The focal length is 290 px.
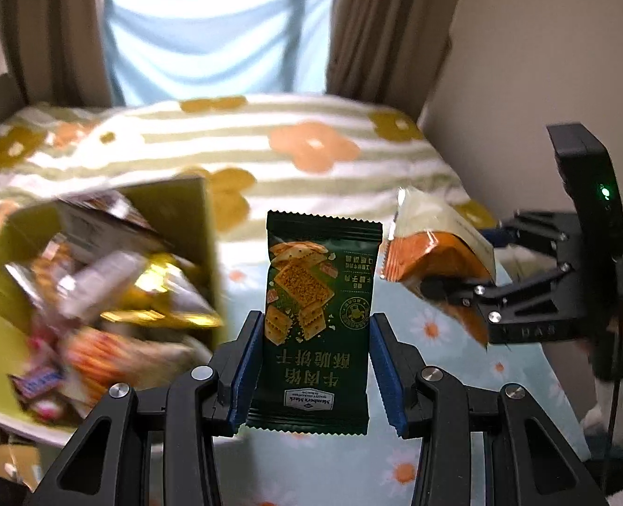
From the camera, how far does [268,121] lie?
36.24 inches

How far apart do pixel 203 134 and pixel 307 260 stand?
0.90 m

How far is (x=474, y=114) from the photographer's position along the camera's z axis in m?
0.92

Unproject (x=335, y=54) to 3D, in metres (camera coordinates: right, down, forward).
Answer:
(0.099, -0.864, 1.038)

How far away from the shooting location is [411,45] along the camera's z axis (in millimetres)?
993

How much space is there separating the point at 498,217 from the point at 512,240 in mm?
859

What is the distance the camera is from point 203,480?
0.04 m

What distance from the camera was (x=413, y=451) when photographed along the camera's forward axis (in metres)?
0.25

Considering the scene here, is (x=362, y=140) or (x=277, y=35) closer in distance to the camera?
(x=362, y=140)

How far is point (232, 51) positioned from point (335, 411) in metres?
1.45

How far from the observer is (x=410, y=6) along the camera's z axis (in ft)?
2.77

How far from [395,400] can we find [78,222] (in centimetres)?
26.4

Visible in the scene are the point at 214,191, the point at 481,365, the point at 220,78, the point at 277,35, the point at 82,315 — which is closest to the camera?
the point at 82,315

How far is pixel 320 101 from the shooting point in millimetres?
1060

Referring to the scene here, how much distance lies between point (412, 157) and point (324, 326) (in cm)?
95.2

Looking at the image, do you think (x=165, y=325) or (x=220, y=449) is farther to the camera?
(x=220, y=449)

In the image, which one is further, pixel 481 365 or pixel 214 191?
pixel 214 191

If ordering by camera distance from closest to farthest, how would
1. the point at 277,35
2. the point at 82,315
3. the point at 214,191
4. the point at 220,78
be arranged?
1. the point at 82,315
2. the point at 214,191
3. the point at 277,35
4. the point at 220,78

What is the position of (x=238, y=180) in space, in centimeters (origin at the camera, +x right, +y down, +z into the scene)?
(-19.6, -19.3, 74.4)

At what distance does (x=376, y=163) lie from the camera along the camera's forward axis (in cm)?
87.6

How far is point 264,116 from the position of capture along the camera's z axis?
0.94m

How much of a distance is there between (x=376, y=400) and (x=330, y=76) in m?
1.27

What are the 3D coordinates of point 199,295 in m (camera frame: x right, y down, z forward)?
(-0.090, 0.034, 0.218)
